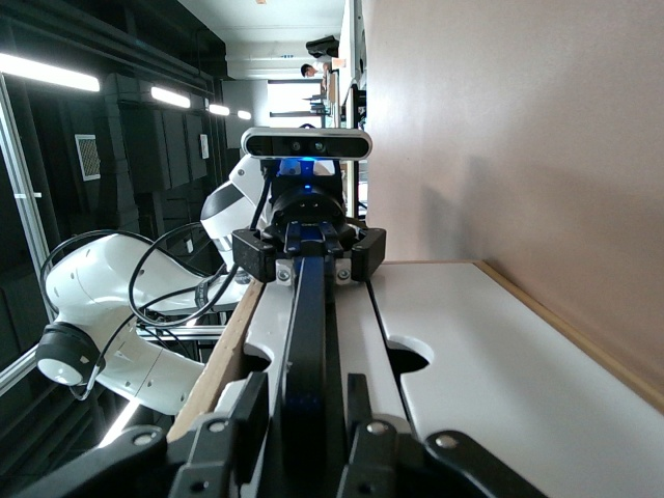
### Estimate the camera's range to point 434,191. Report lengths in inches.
21.0 inches

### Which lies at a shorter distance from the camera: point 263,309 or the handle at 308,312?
the handle at 308,312

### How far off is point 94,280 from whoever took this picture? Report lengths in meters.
0.585 meters

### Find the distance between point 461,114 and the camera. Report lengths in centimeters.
42.2 centimeters

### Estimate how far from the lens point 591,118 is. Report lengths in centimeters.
21.7 centimeters

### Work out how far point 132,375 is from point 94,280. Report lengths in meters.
0.230 meters

